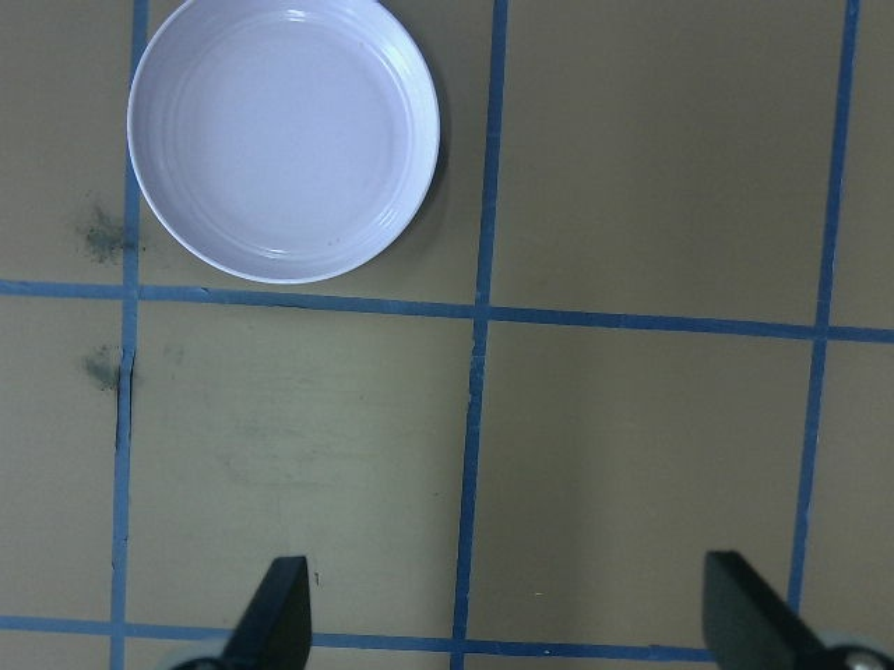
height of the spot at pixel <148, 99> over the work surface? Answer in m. ~0.02 metres
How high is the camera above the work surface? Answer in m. ~0.44 metres
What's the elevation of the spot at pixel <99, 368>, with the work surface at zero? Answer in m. ~0.00 metres
